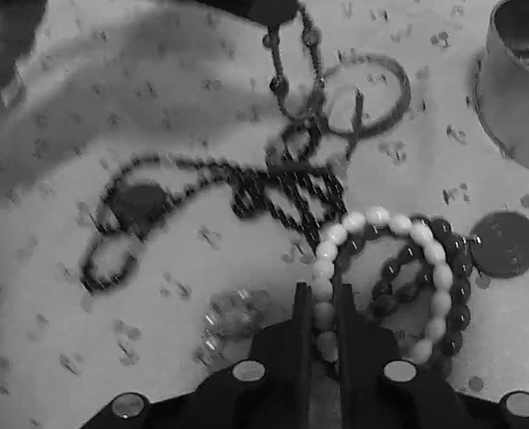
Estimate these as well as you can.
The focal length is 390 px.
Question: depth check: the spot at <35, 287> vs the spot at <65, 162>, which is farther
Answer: the spot at <65, 162>

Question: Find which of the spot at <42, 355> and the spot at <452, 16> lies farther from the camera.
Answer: the spot at <452, 16>

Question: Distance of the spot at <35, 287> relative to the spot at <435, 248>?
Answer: 183 mm

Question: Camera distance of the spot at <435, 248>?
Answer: 135 mm

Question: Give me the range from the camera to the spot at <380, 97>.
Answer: 202 mm

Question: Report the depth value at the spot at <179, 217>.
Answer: 184 mm

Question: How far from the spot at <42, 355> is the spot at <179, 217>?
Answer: 94 mm

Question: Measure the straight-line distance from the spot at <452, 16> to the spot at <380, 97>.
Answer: 83 mm

